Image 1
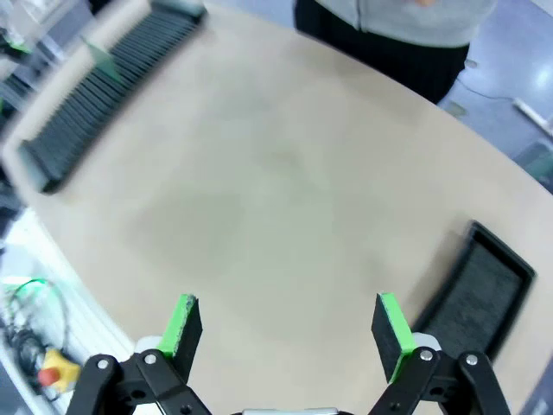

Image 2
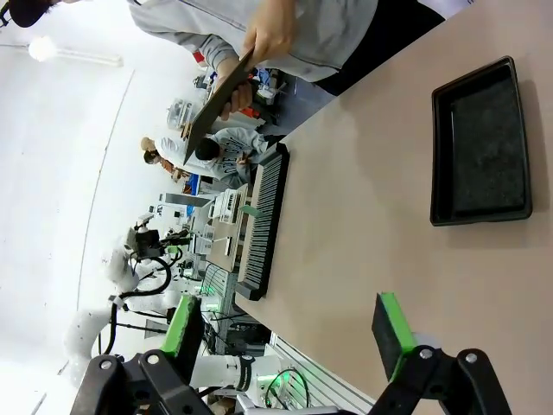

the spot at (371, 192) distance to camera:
52 cm.
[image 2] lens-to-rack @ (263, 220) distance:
97 cm.
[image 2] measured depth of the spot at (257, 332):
255 cm.
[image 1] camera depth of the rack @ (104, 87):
52 cm.
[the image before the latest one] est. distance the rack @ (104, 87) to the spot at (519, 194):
78 cm.
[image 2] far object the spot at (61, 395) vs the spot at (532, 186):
The spot at (61, 395).
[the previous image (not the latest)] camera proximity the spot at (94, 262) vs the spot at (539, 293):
The spot at (539, 293).
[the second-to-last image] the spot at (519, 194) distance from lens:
39 cm.
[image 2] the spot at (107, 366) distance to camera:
8 cm.
